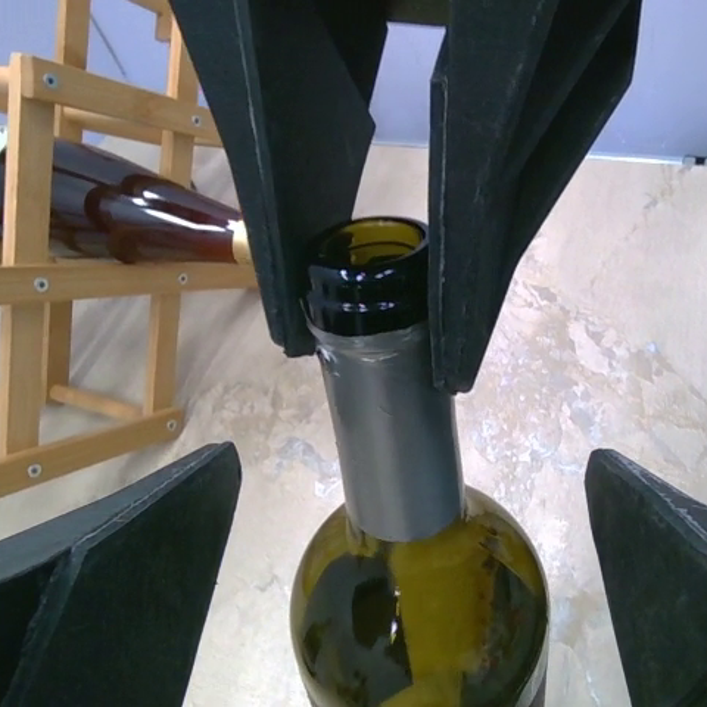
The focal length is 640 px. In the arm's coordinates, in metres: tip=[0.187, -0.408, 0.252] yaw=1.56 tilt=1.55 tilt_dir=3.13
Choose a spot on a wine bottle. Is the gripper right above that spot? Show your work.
Wine bottle: pixel (419, 589)
Going straight down, the gripper lands at: (411, 461)
Gap right in the image ≈ -0.001 m
Gap up in the image ≈ -0.025 m
Image right, in the arm's axes = (cos(yaw), sin(yaw)) = (cos(1.56), sin(1.56)) = (0.011, 1.000)
Image up, in the arm's axes = (-sin(yaw), cos(yaw)) = (-1.000, 0.011)
Move = gap right * image right + gap up * image up = -0.001 * (0.011, 1.000) + (-0.025) * (-1.000, 0.011) = (0.025, -0.001) m
Target = tip + move = (0.187, -0.408) + (0.025, -0.001) = (0.212, -0.409) m
Length of the move = sqrt(0.025^2 + (-0.001)^2) = 0.025 m
Lined up (within 0.02 m)? 0.025 >= 0.02, so no
